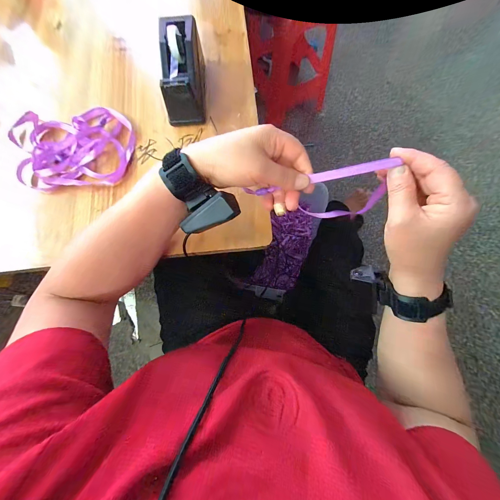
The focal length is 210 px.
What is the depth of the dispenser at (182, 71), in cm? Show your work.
Opposite edges: (180, 16), (184, 125)
Actual size ≈ 17.7 cm
Apparent size = √((184 - 180)² + (125 - 16)²) = 109 px
Depth = focal length · actual size / apparent size = 210 · 17.7 / 109 = 34.1 cm
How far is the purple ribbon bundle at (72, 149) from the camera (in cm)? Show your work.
Opposite edges: (9, 139), (134, 131)
Actual size ≈ 20.2 cm
Apparent size = √((134 - 9)² + (139 - 131)²) = 125 px
Depth = focal length · actual size / apparent size = 210 · 20.2 / 125 = 33.9 cm
